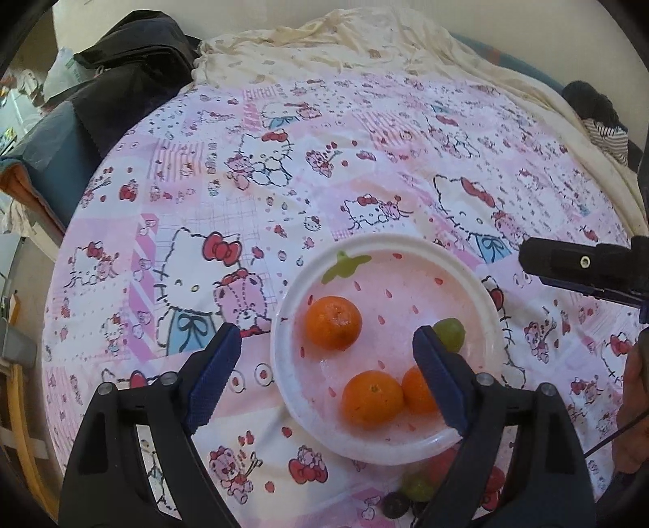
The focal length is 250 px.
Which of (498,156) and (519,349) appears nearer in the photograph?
(519,349)

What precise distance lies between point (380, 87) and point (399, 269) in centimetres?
51.5

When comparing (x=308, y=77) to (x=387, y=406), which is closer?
(x=387, y=406)

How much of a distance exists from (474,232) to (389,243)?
11.6cm

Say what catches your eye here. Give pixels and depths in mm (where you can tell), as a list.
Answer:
- pink cartoon-cat bedsheet [252, 195]: 272 mm
- cream blanket [345, 45]

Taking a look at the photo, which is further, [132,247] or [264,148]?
[264,148]

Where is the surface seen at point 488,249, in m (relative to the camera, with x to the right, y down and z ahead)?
(0.182, -0.012, 0.239)

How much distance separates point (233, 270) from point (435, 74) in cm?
94.0

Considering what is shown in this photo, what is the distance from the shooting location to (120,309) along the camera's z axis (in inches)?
6.63

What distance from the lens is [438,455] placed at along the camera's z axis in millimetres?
137

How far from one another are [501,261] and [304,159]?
278 millimetres

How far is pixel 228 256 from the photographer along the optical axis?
0.223m

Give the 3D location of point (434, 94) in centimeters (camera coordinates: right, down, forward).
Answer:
(28.2, -43.5, 50.2)

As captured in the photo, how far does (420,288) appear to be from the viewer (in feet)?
0.744

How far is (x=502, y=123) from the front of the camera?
438 millimetres

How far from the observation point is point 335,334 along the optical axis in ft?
0.578

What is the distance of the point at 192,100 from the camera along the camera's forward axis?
388 mm

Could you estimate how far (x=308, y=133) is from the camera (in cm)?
34.5
